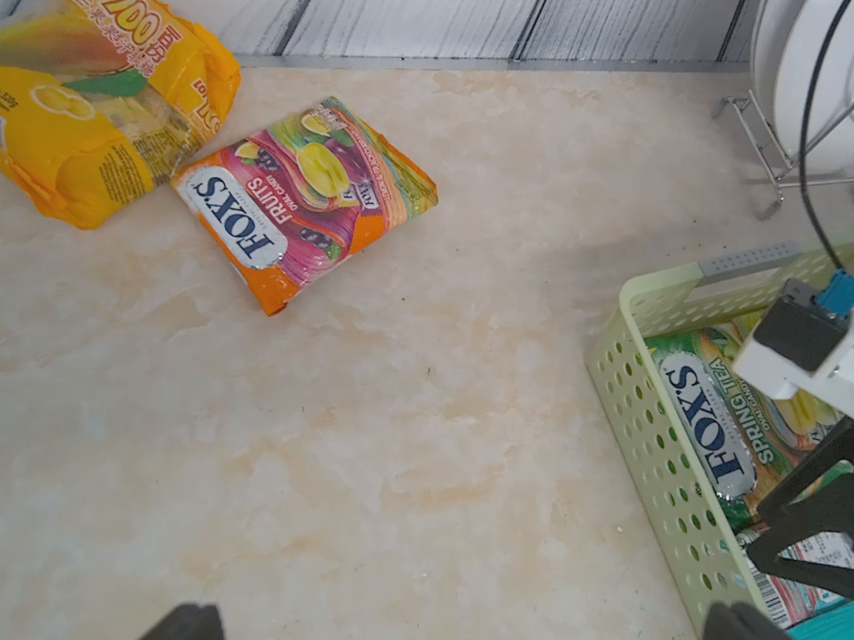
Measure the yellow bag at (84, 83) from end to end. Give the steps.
Physical size ≈ 15.7 cm
Edge pixels: (4, 173), (158, 1)
Apparent size = √((158 − 4)² + (173 − 1)²) = 231 px
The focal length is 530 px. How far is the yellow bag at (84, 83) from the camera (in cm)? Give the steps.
Depth = focal length × physical size ÷ apparent size = 530 × 15.7 ÷ 231 = 36.0 cm
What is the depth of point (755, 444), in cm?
34.0
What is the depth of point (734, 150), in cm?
50.5
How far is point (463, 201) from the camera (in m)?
0.43
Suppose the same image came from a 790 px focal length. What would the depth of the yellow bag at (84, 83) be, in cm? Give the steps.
Depth = focal length × physical size ÷ apparent size = 790 × 15.7 ÷ 231 = 53.7 cm
